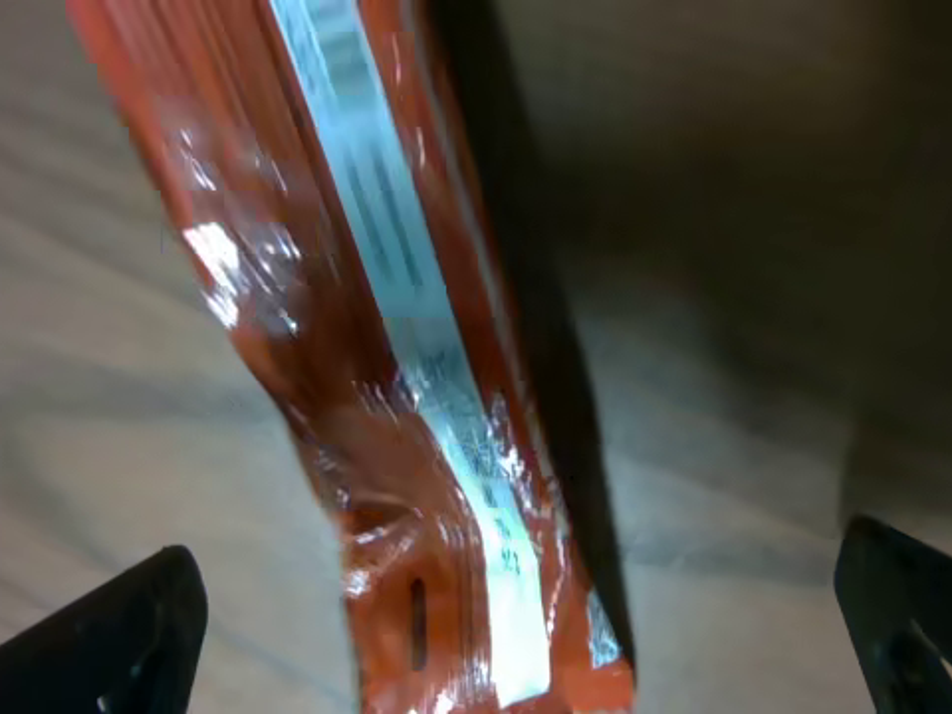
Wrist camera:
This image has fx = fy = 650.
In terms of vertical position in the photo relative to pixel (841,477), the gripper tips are further down.
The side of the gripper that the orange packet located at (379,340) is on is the left.
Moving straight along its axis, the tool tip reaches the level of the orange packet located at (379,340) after 13 mm.
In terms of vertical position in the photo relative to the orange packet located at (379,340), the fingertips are further down.
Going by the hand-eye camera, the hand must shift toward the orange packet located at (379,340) up.
